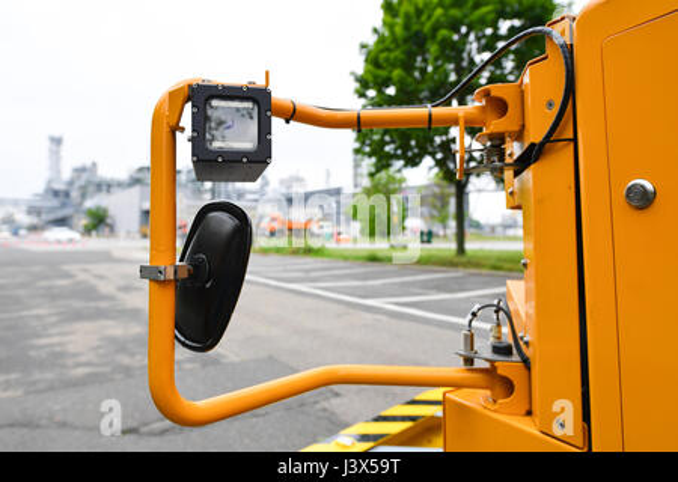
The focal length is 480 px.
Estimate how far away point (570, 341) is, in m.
0.779
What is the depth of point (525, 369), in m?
0.913
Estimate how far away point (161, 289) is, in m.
0.764
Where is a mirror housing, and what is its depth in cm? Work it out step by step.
Position in the image: (211, 274)
Opposite edges: (195, 350), (228, 202)
Size in the image = √((228 − 195)² + (350 − 202)²) = 152 px
Real size ≈ 24.6 cm
Depth = focal length × real size / size in the image = 480 × 24.6 / 152 = 77.7 cm
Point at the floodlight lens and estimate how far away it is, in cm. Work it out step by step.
Position in the image: (231, 124)
Opposite edges: (205, 119), (258, 128)
Size in the image = √((258 − 205)² + (128 − 119)²) = 54 px
Real size ≈ 8.5 cm
Depth = focal length × real size / size in the image = 480 × 8.5 / 54 = 75.6 cm
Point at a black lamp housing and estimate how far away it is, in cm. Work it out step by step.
Position in the image: (231, 131)
Opposite edges: (229, 86), (231, 179)
Size in the image = √((231 − 229)² + (179 − 86)²) = 93 px
Real size ≈ 14.9 cm
Depth = focal length × real size / size in the image = 480 × 14.9 / 93 = 76.9 cm
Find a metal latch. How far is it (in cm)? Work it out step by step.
Position in the image: (164, 271)
Opposite edges: (139, 273), (192, 271)
Size in the image = √((192 − 139)² + (273 − 271)²) = 53 px
Real size ≈ 8.3 cm
Depth = focal length × real size / size in the image = 480 × 8.3 / 53 = 75.2 cm
